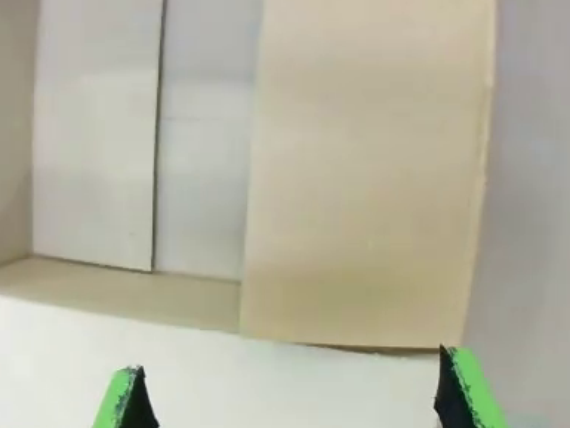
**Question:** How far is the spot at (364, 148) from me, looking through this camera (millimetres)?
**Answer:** ~263 mm

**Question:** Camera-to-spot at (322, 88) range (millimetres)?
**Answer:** ~258 mm

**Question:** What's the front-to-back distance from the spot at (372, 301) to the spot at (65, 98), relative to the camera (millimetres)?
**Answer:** ~132 mm

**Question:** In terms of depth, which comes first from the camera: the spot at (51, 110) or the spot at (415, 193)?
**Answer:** The spot at (415, 193)

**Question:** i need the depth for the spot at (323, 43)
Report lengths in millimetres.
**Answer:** ~253 mm

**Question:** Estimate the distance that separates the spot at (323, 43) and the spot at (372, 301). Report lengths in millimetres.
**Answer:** ~133 mm

